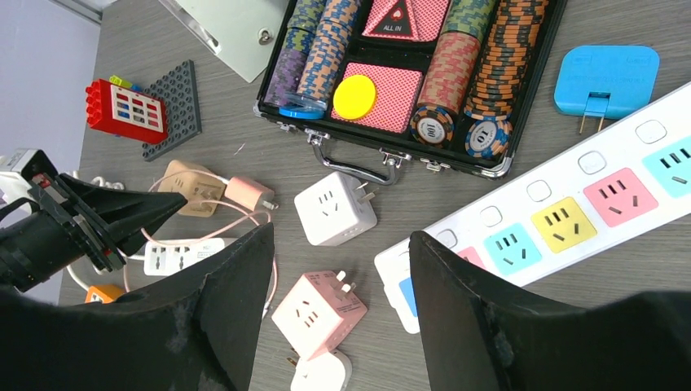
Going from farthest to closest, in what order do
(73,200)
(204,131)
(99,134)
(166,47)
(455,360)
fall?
(99,134)
(166,47)
(204,131)
(73,200)
(455,360)

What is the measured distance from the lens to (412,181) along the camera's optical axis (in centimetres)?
36.3

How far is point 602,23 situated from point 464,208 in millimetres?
200

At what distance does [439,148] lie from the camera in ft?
1.027

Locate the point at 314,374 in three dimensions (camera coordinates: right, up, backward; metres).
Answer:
(-0.035, -0.186, -0.368)

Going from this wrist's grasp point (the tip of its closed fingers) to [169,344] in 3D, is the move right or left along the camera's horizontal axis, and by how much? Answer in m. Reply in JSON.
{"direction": "left", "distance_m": 0.029}

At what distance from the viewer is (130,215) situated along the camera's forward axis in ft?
1.142

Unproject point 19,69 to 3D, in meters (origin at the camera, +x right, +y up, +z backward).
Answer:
(-0.620, 0.240, -0.661)

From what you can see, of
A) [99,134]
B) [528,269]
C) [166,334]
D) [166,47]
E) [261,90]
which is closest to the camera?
[166,334]

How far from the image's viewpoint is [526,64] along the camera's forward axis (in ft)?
0.974

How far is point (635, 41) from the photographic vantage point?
11.37 inches

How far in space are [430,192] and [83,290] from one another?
63.8 centimetres

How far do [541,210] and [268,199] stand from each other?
0.291 m

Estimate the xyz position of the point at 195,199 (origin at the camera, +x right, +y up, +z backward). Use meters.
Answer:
(-0.195, -0.003, -0.451)

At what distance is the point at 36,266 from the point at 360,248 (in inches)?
11.68

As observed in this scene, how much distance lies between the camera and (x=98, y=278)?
0.602 meters

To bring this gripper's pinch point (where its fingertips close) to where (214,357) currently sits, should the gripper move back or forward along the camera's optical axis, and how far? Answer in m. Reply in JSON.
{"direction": "back", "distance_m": 0.064}

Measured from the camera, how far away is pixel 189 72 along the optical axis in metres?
0.547

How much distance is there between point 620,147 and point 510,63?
0.349ft

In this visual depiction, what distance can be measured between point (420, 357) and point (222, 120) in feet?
1.325

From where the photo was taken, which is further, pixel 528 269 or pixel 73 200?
pixel 73 200

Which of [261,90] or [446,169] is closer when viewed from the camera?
[446,169]

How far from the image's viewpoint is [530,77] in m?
0.292

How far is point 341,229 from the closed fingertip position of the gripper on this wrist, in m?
0.184

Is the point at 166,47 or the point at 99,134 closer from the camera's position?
the point at 166,47

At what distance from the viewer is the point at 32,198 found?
34.3 centimetres

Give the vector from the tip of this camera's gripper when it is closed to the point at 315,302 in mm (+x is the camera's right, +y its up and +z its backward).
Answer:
(-27, -82, -180)
